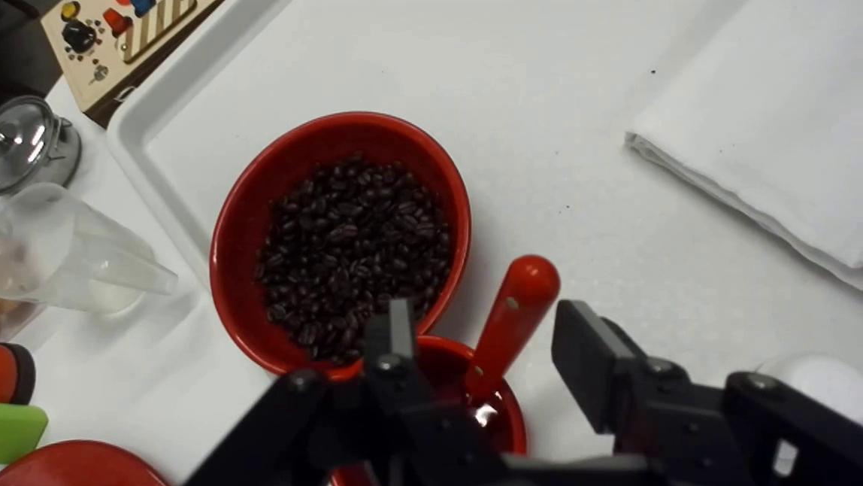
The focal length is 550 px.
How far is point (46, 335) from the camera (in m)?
0.45
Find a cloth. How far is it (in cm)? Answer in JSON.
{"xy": [751, 126], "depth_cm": 28.8}
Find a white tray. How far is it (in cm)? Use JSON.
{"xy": [520, 77], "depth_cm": 36.6}
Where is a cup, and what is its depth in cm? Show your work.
Location: (66, 260)
Opposite edges: (69, 308), (85, 203)
Apparent span = sqrt((85 - 69)^2 + (308 - 203)^2) = 106 px
True span ≈ 7.1 cm
Depth = focal length * true span / apparent span = 550 * 7.1 / 106 = 36.8 cm
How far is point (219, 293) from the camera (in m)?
0.33
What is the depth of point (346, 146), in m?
0.35
